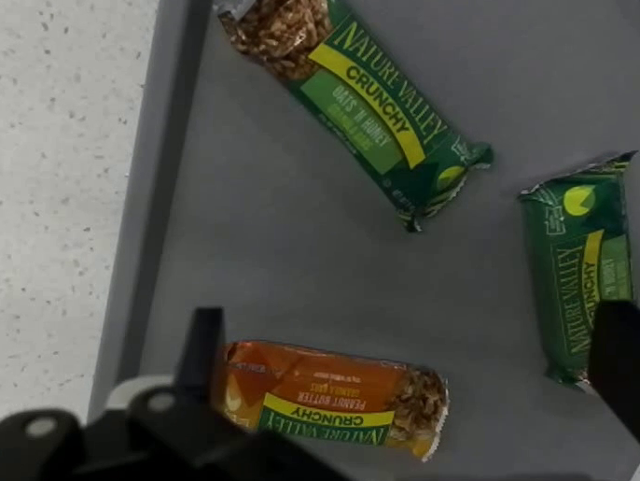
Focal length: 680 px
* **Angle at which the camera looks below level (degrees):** 65
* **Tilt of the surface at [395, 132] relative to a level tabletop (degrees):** 4
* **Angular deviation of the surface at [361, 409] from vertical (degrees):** 82
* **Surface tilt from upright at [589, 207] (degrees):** 83
